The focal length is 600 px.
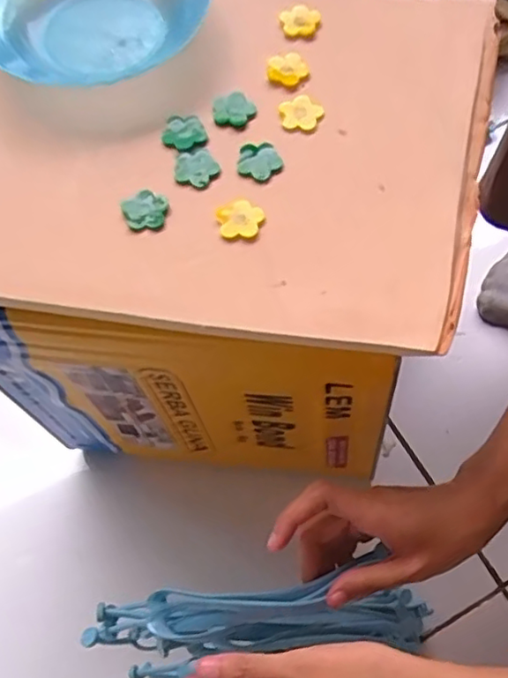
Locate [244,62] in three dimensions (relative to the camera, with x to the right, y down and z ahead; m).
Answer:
(-0.001, -0.148, 0.378)

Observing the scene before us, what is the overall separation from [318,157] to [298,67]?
0.062 meters

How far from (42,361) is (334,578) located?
212 mm

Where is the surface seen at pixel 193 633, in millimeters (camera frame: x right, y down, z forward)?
(-37, 185, 353)

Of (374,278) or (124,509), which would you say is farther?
(124,509)

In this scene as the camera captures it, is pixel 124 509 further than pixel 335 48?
Yes

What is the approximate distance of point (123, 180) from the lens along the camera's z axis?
348 mm

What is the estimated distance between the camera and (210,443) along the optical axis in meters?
0.449

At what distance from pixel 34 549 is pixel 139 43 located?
1.225 feet

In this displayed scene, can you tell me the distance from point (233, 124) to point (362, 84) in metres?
0.074

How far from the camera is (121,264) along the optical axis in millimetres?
323

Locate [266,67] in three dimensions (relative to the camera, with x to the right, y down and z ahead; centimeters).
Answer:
(1.1, -14.4, 37.4)

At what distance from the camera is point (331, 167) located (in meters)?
0.337

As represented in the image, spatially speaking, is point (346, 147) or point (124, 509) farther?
point (124, 509)

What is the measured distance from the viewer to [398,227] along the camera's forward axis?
0.311m

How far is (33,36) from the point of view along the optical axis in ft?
1.260

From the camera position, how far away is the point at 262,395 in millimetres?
368

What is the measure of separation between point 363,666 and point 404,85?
0.310 meters

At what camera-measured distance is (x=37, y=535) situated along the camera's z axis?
50.2 centimetres

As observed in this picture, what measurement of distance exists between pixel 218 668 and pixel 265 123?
286 millimetres

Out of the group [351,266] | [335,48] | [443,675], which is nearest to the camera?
[443,675]

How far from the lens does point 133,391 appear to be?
0.395 m

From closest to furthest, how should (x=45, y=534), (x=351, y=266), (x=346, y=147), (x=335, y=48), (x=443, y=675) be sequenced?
(x=443, y=675) < (x=351, y=266) < (x=346, y=147) < (x=335, y=48) < (x=45, y=534)
